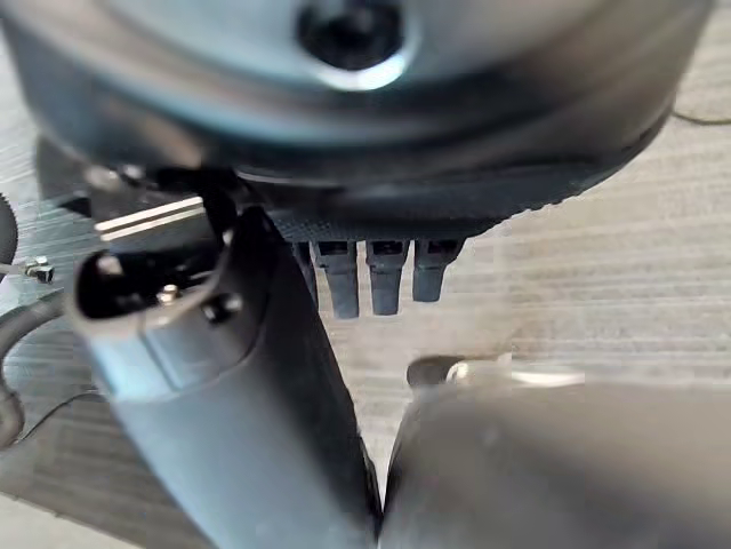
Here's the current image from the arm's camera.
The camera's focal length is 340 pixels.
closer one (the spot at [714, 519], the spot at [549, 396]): spot at [714, 519]
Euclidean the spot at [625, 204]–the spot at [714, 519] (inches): 24.0
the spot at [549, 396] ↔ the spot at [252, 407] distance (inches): 2.7
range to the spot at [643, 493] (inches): 2.6
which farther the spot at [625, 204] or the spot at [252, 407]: spot at [625, 204]
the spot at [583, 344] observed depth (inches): 21.2
